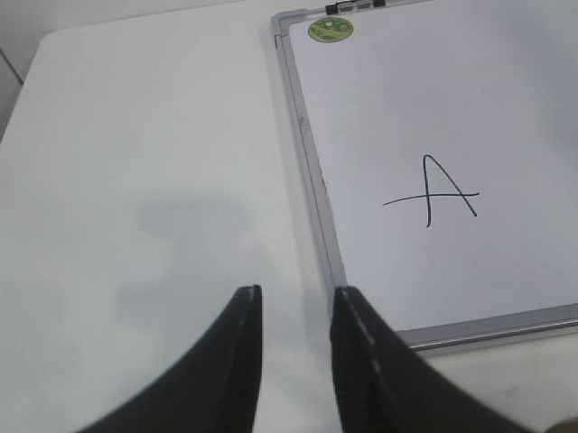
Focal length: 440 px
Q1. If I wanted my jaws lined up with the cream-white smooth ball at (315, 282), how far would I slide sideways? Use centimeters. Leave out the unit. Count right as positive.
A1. Not in the image

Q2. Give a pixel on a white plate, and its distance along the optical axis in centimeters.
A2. Not visible

Q3. At which pixel can you see the board, and how far away, in centimeters?
A3. (136, 180), 42.8cm

